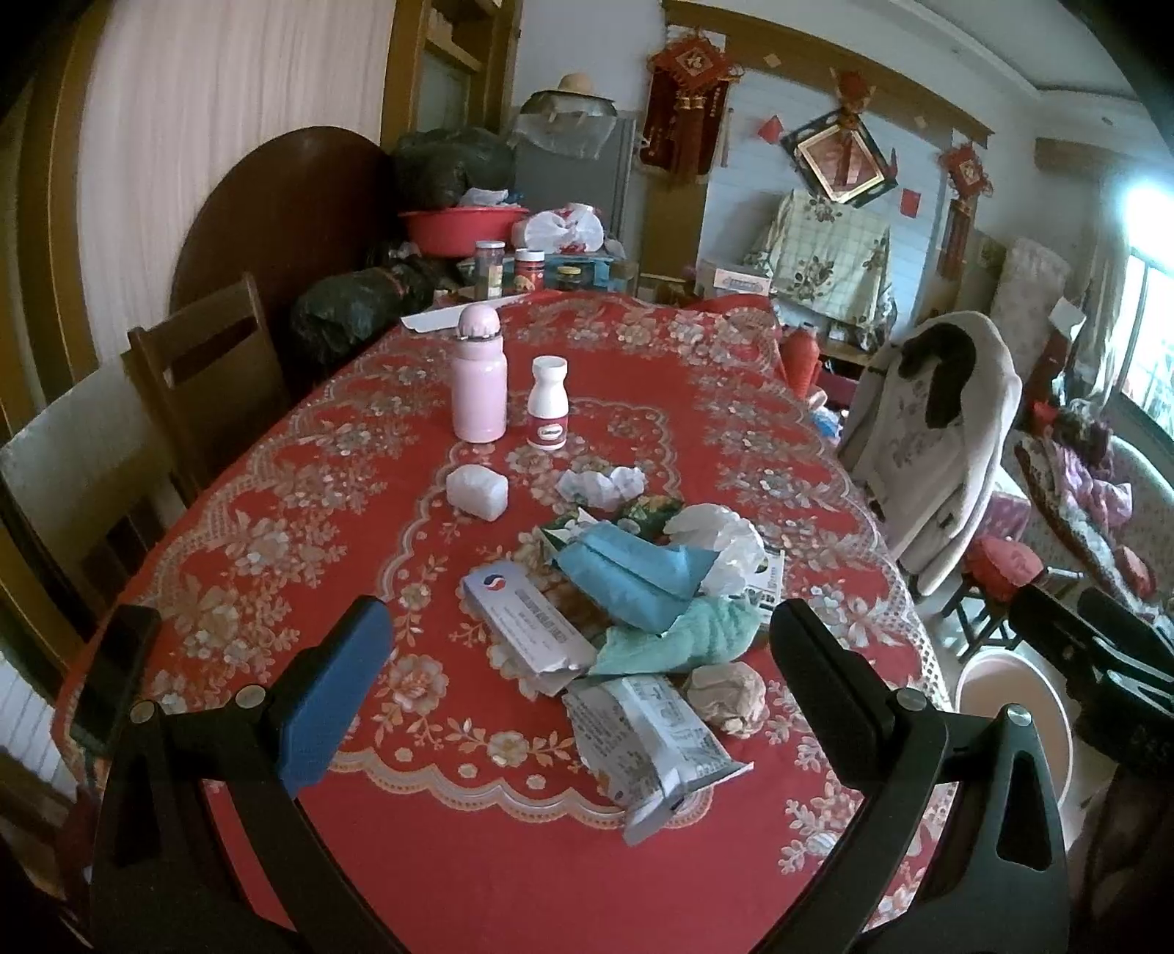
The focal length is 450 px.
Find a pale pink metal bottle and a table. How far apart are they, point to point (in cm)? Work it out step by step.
Pale pink metal bottle: at (479, 386), depth ≈ 50.3 cm
Table: at (734, 397), depth ≈ 74.0 cm
Difference across the image ≈ 38.3 cm
Depth difference = 74.0 - 50.3 = 23.7 cm
Straight-line distance = sqrt(difference across the image^2 + depth difference^2) = sqrt(38.3^2 + 23.7^2) = 45.0 cm
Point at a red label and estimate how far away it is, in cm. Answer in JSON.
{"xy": [549, 432], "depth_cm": 53.1}
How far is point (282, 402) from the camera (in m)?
0.91
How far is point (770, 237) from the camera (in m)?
2.29
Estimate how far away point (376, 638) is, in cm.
9.9
